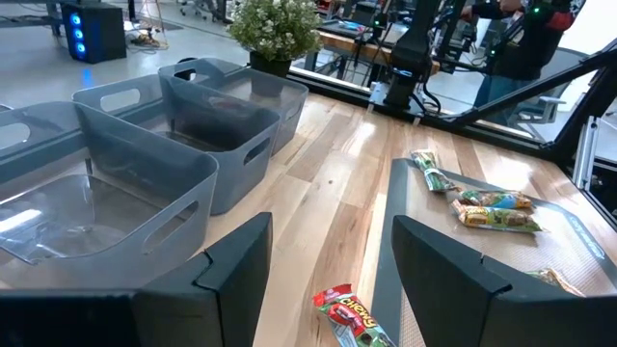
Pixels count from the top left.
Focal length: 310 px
[request] Okay, the spot at pixel (x=236, y=122) versus the spot at pixel (x=205, y=33): which one's closer to the camera? Answer in JSON.
[reply] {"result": "spot at pixel (x=236, y=122)"}
[request] Estimate how far the spot at pixel (x=456, y=183) lies from the spot at pixel (x=205, y=33) in the physical scene. Use cm. Answer in JSON.
[reply] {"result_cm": 385.5}
[request] What's the distance between the spot at pixel (x=288, y=205) and the spot at pixel (x=68, y=207) (cm)? Answer in JSON.
[reply] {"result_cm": 22.1}
[request] need distance the spot at pixel (x=236, y=122) to the spot at pixel (x=95, y=184)
Use cm. Answer in JSON.
[reply] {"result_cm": 18.1}
[request] I need to know: is the spot at pixel (x=456, y=183) nearer the camera than the spot at pixel (x=288, y=205) is? Answer in JSON.
[reply] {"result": false}
[request] How far is the spot at pixel (x=95, y=184) from where the picture was taken (cm)? Answer in JSON.
[reply] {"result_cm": 33.8}
